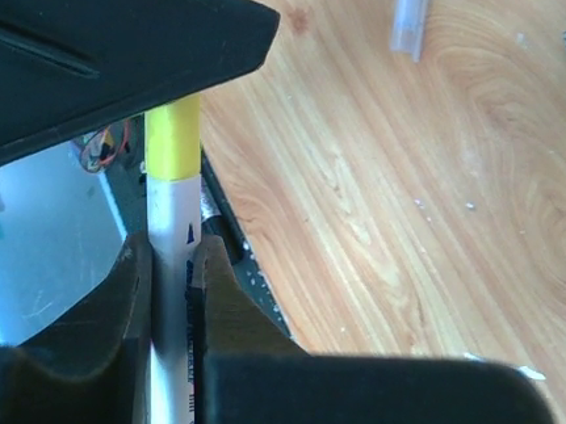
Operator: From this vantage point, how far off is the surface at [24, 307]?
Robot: Roughly 62.9 centimeters.
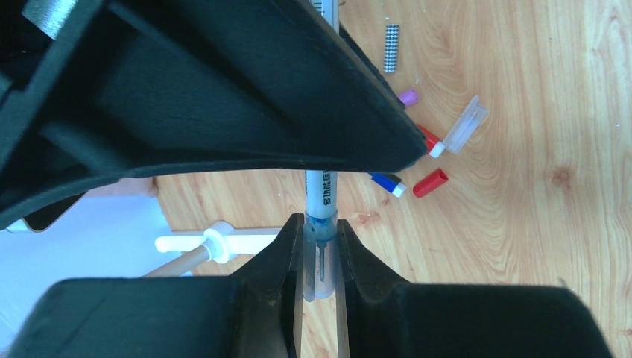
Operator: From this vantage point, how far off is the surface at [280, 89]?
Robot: Roughly 7.9 centimeters.
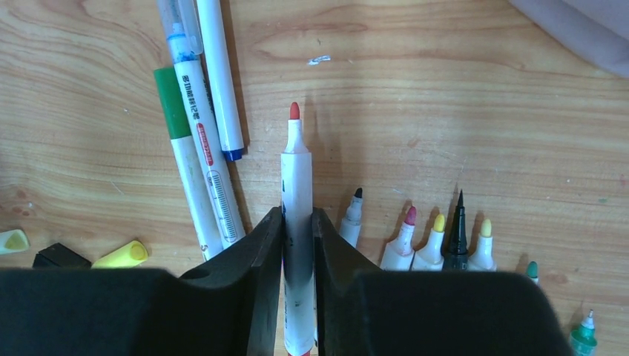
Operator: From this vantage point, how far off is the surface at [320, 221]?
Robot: Roughly 12.5 centimeters.
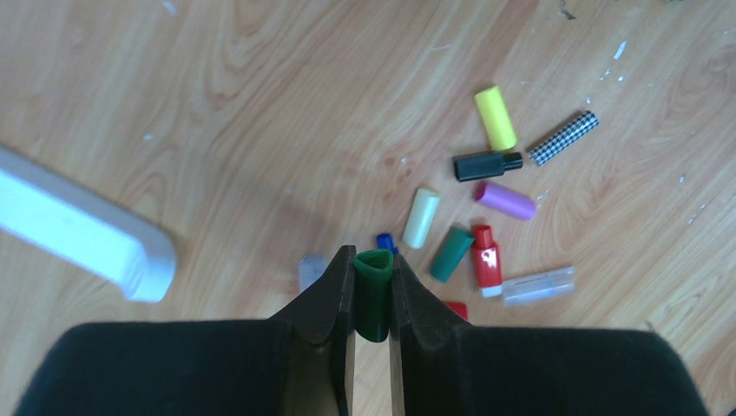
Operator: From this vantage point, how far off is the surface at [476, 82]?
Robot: Roughly 18.7 centimeters.
